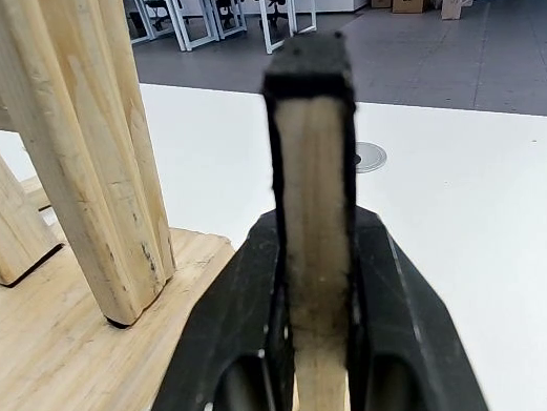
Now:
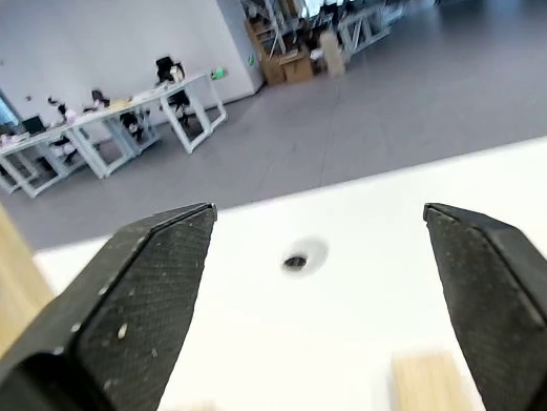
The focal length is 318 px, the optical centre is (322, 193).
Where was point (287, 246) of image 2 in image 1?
hidden
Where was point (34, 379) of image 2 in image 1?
on the gripper
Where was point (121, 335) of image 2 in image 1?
on the gripper
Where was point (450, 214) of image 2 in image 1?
on the gripper
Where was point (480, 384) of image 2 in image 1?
on the gripper
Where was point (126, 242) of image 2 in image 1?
on the gripper
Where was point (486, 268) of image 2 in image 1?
on the gripper
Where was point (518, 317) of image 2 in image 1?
on the gripper
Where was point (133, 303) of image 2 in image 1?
on the gripper
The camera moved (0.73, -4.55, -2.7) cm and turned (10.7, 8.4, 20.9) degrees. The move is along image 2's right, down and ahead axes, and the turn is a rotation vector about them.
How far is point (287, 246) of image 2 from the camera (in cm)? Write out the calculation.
In image 1: hidden, so can't triangulate
Depth ~ 34.6 cm
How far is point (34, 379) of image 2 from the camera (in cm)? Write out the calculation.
In image 1: it moves with the camera, so can't triangulate
Depth ~ 4.6 cm
